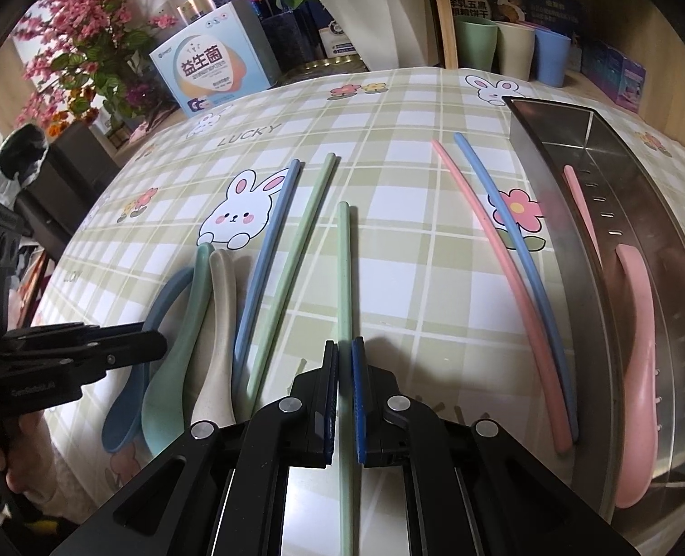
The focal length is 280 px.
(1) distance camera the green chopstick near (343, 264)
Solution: 6.1 in.
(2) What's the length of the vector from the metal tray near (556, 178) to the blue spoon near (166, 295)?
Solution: 9.5 in.
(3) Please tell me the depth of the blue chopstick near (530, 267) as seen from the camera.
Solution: 4.9 in.
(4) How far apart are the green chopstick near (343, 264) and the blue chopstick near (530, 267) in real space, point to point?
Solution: 4.1 in.
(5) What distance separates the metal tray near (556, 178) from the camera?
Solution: 4.2 in.
